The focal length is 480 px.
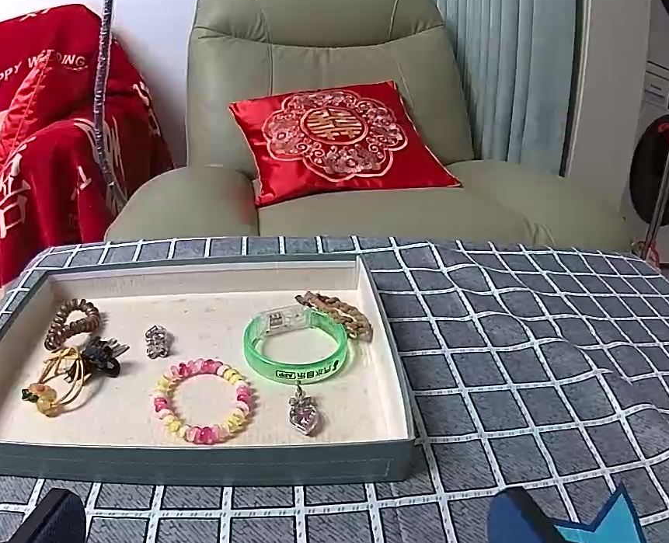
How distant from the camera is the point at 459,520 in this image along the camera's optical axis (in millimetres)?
225

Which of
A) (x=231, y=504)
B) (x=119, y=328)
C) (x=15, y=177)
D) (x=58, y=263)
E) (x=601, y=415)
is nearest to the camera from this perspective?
(x=231, y=504)

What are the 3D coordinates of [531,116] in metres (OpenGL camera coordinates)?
(0.525, 0.427, -1.157)

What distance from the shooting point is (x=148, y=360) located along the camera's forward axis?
0.327 metres

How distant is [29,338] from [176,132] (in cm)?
144.1

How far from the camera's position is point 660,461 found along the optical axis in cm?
25.8

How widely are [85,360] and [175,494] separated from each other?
0.132 m

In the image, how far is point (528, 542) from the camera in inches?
2.93

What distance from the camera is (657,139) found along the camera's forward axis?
1.428 metres

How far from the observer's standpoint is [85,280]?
1.298 ft

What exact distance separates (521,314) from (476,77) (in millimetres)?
1154

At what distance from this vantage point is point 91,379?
30.4 centimetres

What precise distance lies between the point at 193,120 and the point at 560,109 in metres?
0.973

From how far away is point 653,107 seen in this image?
56.20 inches

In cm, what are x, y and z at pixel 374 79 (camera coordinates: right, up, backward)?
(11.5, 52.5, -123.0)

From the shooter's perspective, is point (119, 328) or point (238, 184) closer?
point (119, 328)

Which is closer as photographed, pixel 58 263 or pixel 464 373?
pixel 464 373

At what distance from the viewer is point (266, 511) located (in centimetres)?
22.6

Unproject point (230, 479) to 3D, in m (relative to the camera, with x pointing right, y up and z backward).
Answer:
(-0.055, -0.111, -0.235)

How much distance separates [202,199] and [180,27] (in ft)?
3.456

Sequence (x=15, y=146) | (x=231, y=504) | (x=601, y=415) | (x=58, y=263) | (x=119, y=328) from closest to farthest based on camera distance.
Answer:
1. (x=231, y=504)
2. (x=601, y=415)
3. (x=119, y=328)
4. (x=58, y=263)
5. (x=15, y=146)

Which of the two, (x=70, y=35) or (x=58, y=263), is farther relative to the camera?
(x=70, y=35)

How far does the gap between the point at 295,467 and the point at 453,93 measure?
1297 millimetres
